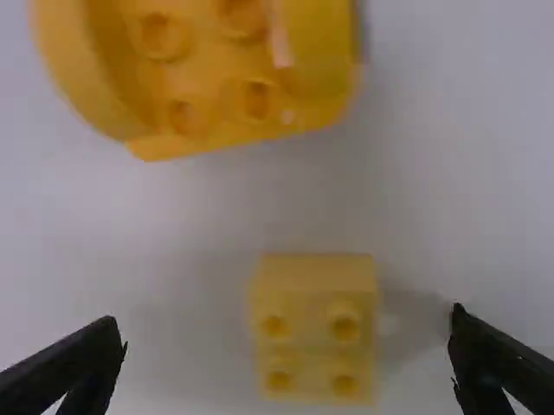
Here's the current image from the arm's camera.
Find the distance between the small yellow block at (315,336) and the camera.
~0.083 m
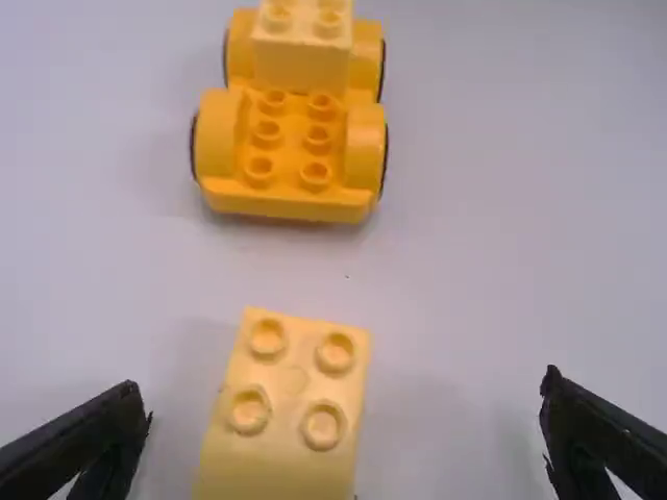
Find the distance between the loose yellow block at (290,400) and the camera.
~0.088 m
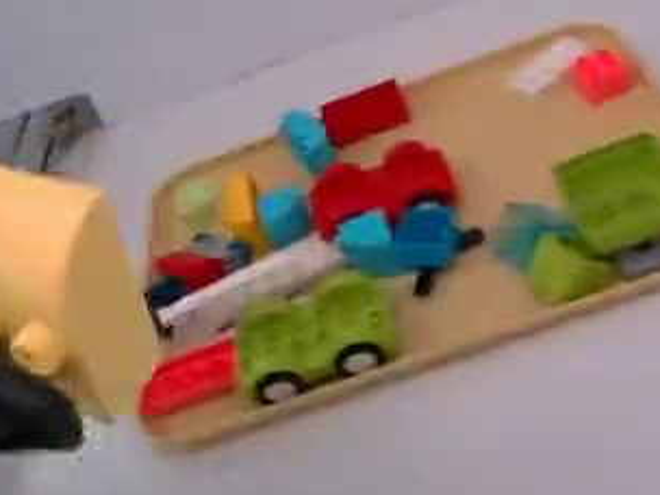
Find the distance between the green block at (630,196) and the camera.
~0.465 m
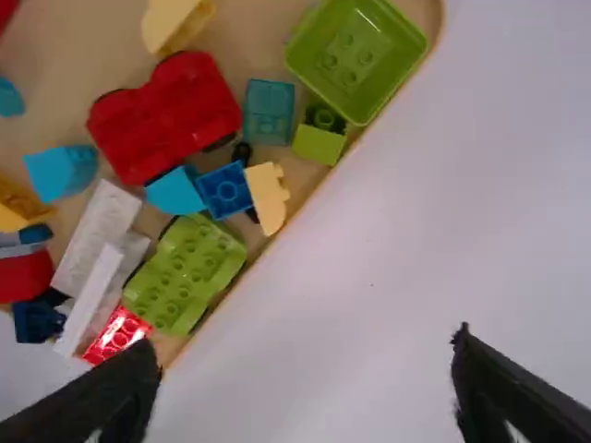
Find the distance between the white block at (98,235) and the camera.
~0.262 m
